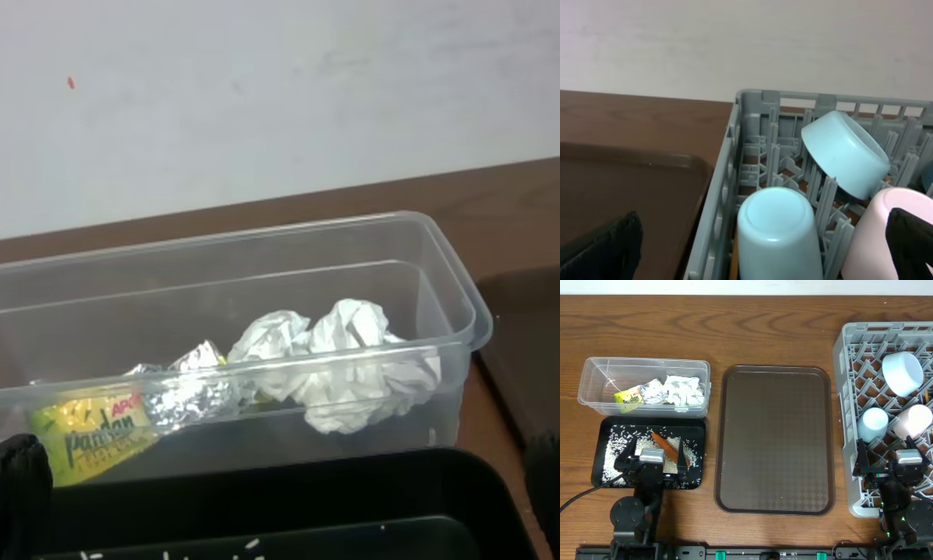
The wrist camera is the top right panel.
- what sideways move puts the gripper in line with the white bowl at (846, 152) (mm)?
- Just about 95 millimeters to the right.
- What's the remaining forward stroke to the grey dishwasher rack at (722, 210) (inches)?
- 4.1 inches forward.
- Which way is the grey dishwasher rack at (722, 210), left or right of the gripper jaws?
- I'm going with left.
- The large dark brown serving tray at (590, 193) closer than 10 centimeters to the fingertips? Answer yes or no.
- no
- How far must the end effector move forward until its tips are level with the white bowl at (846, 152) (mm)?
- About 171 millimeters, forward only.
